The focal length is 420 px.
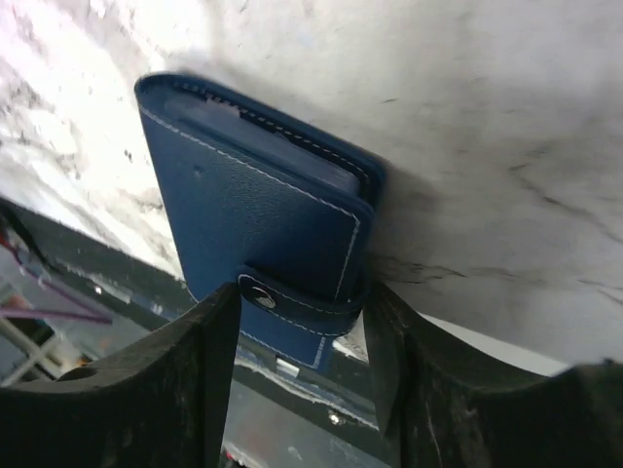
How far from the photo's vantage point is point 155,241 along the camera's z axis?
0.766 feet

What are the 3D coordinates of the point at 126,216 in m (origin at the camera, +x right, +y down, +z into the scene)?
(-0.101, -0.009, 0.233)

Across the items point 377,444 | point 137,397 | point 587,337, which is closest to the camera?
point 137,397

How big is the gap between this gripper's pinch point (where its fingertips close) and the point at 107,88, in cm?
10.2

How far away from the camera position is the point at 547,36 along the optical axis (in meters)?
0.07

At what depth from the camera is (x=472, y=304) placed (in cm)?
12.7

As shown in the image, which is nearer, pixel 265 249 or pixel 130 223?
pixel 265 249

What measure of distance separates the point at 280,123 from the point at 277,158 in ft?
0.04

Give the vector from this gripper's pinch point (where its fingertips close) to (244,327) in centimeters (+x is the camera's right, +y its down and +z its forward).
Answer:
(-2.4, 1.8, 2.0)

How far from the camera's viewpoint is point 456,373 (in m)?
0.07

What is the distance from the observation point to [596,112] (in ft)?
0.24

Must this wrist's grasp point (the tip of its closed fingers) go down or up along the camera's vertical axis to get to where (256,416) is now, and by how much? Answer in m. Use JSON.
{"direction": "down", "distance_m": 0.149}

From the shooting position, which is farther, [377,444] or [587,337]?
[377,444]

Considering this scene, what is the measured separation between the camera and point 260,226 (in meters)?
0.13

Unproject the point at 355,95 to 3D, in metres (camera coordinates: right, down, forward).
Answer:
(0.010, -0.033, 0.099)

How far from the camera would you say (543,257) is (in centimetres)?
10.1

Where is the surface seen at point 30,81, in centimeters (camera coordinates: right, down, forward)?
(-12.1, -6.6, 18.4)

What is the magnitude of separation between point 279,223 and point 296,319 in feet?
0.13

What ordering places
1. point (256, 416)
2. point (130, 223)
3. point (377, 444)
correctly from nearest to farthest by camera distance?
point (130, 223), point (377, 444), point (256, 416)

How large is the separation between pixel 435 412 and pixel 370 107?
67mm

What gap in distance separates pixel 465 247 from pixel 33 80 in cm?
18.8

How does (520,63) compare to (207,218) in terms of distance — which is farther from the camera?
(207,218)

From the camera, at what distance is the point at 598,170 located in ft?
0.26

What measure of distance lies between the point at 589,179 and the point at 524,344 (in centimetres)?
6.4

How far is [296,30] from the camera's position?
96 millimetres

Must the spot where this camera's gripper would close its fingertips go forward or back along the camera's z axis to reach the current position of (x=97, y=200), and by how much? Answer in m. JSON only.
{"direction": "forward", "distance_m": 0.090}

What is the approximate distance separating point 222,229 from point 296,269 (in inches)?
1.09
